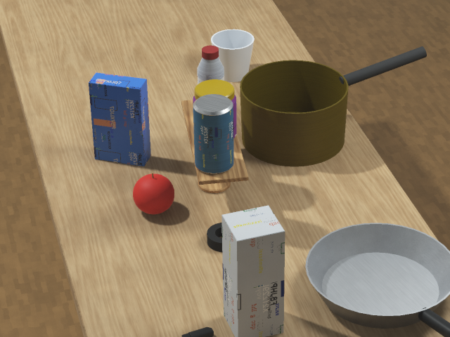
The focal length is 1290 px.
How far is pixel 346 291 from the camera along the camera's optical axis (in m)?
2.059

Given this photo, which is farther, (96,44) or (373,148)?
(96,44)

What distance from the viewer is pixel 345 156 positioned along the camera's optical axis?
2395 millimetres

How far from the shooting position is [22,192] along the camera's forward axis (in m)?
3.881

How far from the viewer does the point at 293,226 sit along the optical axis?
221.4 cm

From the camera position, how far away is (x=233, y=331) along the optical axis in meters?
1.979

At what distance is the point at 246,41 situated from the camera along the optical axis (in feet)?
8.687

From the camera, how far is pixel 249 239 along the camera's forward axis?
186.2 cm

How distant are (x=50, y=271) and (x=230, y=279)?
1698 mm

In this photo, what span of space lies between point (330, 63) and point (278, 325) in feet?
8.669

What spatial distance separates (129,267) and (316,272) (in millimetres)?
307

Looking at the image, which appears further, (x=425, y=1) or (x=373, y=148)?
(x=425, y=1)

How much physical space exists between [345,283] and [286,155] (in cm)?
36.2

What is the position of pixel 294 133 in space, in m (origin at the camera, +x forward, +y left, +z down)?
(2.329, -0.125, -0.063)

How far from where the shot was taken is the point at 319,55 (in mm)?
4574

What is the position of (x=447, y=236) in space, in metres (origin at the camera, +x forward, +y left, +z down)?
(3.663, -0.630, 0.194)

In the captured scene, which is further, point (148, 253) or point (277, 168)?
point (277, 168)
